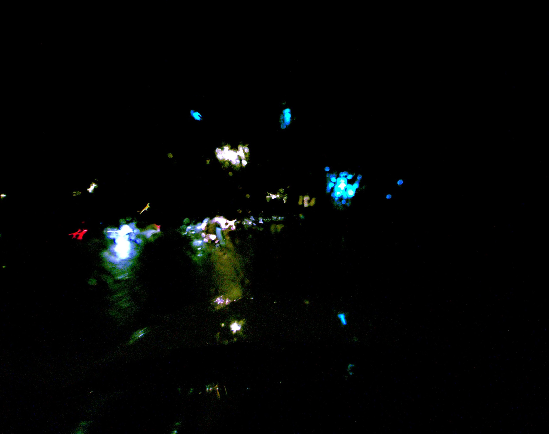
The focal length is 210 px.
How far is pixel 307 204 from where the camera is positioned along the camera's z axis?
74.9ft

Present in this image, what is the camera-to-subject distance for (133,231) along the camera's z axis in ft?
60.8

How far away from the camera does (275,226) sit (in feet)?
227

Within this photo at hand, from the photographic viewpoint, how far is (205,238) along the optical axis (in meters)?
17.4

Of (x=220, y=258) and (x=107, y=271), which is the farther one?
(x=220, y=258)

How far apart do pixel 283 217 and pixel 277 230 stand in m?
4.81

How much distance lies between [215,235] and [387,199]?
1589 centimetres

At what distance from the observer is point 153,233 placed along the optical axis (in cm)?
2120

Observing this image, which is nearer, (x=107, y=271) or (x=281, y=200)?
(x=107, y=271)

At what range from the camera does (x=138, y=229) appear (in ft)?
62.5

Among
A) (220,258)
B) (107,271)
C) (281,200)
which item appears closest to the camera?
(107,271)

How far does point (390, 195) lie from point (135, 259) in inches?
367

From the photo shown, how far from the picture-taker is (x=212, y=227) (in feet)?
92.7

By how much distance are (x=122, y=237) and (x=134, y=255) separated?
37.8 feet

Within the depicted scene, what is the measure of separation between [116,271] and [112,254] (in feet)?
15.2

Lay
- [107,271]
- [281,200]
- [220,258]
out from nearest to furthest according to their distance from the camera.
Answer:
[107,271], [220,258], [281,200]

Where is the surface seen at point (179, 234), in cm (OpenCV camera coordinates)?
(-822, 153, 1717)

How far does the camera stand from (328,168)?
8098 millimetres

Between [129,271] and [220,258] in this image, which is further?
[220,258]

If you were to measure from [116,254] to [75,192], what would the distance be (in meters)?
22.8

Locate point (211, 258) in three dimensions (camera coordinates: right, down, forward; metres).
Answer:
(-2.66, 1.68, 8.22)

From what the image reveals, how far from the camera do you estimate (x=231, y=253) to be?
30.3ft

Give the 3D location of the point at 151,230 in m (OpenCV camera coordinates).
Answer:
(-12.92, 1.47, 20.95)
